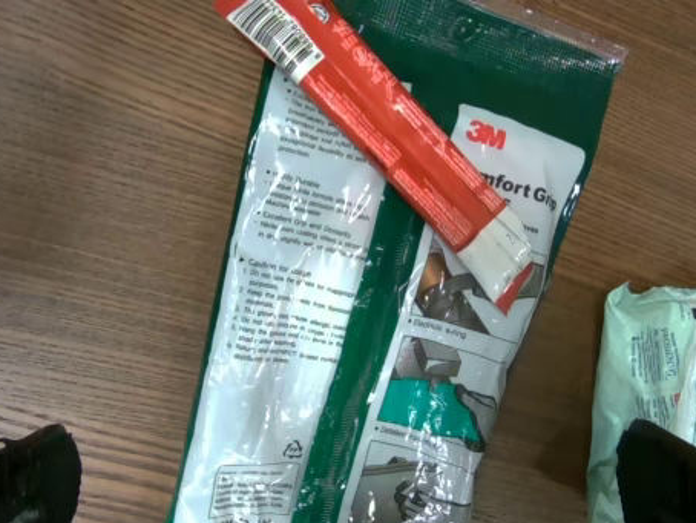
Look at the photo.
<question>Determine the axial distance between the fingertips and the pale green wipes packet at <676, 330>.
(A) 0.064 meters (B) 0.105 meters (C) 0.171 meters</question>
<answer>B</answer>
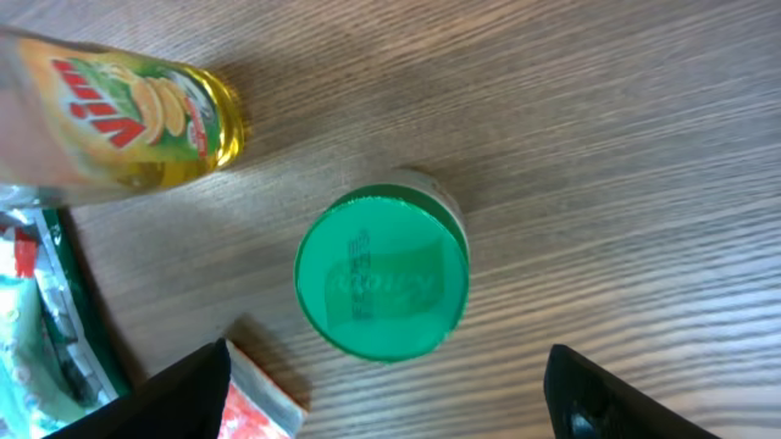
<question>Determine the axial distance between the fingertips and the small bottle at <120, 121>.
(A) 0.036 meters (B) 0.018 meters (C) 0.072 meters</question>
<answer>C</answer>
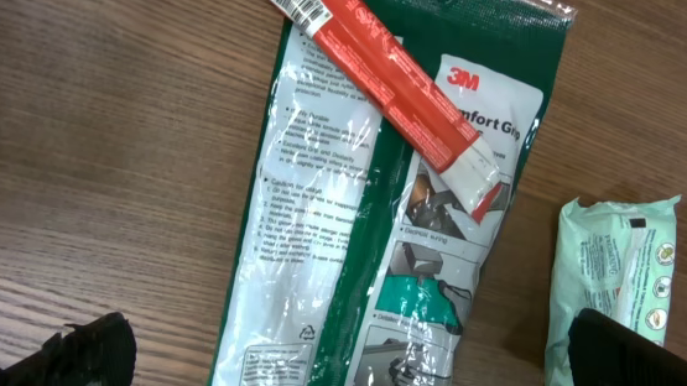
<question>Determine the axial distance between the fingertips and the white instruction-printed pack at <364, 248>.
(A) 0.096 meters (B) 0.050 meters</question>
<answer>A</answer>
